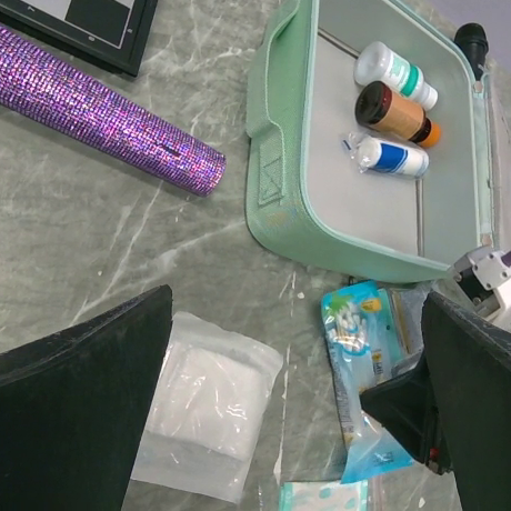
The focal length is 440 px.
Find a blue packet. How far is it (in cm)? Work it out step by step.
Location: (360, 324)
Edges: (357, 284), (379, 473)
Span in pixels = sqrt((379 - 357)^2 + (473 - 284)^2) = 190 px
True span: about 17.0 cm
Depth = focal length * true span / span in pixels = 440 * 17.0 / 190 = 39.4 cm
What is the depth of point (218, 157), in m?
0.32
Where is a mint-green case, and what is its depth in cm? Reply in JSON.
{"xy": [352, 11], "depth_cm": 41.6}
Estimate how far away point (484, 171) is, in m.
0.45
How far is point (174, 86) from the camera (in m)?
0.35
